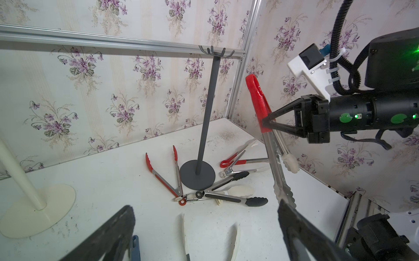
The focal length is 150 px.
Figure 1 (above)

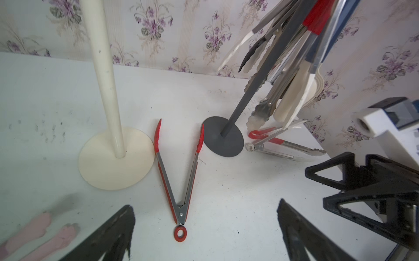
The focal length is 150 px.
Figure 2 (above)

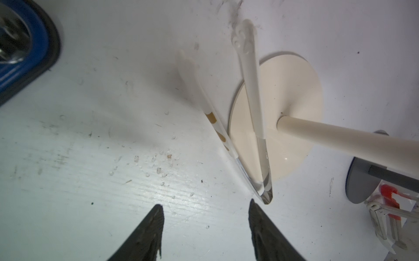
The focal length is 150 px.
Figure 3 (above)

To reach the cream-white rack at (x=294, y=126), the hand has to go right.
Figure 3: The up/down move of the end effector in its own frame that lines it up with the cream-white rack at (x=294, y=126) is 2.2 cm up.
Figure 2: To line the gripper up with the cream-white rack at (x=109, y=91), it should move 12.7 cm left and 4.3 cm up.
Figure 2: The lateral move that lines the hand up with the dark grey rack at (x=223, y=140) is 4.8 cm right.
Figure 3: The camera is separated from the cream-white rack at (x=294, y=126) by 15.0 cm.
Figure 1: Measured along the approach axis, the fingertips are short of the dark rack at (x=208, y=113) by 34.2 cm.
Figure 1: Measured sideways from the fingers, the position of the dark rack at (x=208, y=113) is 0.3 cm right.
